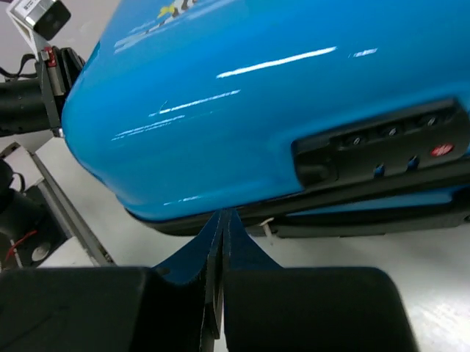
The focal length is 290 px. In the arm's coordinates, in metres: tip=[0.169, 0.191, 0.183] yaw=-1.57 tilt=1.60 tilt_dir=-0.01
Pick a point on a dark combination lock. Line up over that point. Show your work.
Dark combination lock: at (388, 143)
Spot straight below the gripper: (292, 310)
Error right in the image ≈ 0.089 m
Error up in the image ≈ 0.030 m
Image right, in the arm's axes = (cos(yaw), sin(yaw)) = (cos(-1.57), sin(-1.57)) = (0.001, -1.000)
Image up, in the arm's axes = (-sin(yaw), cos(yaw)) = (1.000, 0.001)
Move = error right × image right + error up × image up = 0.089 × (0.001, -1.000) + 0.030 × (1.000, 0.001) = (0.030, -0.089) m
New position = tip + move = (0.169, 0.191) + (0.030, -0.089) = (0.199, 0.102) m
Distance to move = √(0.030² + (-0.089)²) = 0.094 m
Lined up already (within 0.02 m)? 0.094 ≥ 0.02, so no
